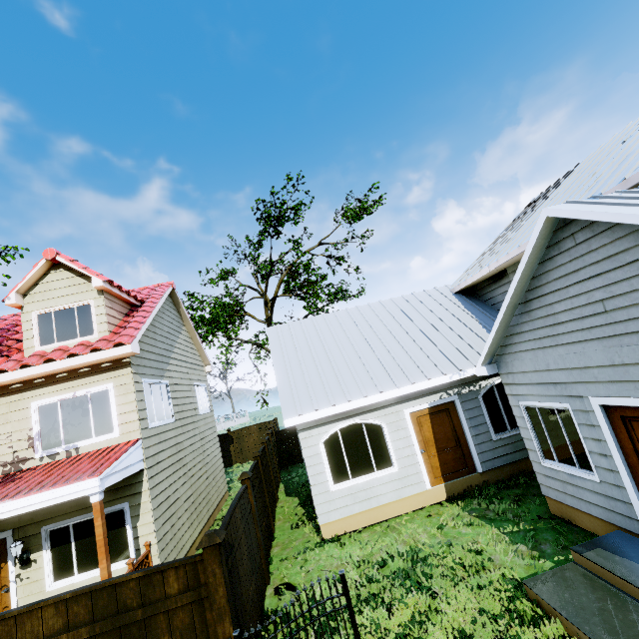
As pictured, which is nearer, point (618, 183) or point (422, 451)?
point (618, 183)

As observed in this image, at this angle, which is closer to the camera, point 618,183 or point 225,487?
point 618,183

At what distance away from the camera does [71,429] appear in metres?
8.25

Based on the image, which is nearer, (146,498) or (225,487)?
(146,498)

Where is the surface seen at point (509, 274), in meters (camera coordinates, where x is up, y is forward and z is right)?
(1.52, 10.66, 6.34)

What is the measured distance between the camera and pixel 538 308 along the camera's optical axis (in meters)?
6.12

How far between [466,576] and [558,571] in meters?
1.48

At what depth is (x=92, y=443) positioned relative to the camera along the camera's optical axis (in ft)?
26.8

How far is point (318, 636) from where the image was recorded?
5352 millimetres

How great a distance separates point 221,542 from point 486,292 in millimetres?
11450

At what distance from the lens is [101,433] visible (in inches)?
326

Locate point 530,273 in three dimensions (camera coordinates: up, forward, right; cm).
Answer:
(87, 599, 396)

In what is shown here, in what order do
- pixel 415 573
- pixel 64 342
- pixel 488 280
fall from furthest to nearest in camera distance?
pixel 488 280 > pixel 64 342 > pixel 415 573

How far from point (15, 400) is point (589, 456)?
509 inches

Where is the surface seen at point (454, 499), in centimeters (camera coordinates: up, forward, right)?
(-507, 898, 380)

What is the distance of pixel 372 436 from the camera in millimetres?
9234

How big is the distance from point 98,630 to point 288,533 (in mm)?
6270

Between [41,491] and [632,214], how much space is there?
10.5 metres

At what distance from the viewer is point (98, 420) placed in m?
8.35

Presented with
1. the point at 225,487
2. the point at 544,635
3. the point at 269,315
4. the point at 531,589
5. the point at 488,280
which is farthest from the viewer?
the point at 269,315

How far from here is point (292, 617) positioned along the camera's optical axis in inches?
238

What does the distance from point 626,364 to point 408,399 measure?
5.39 metres

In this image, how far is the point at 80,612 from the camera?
421 centimetres
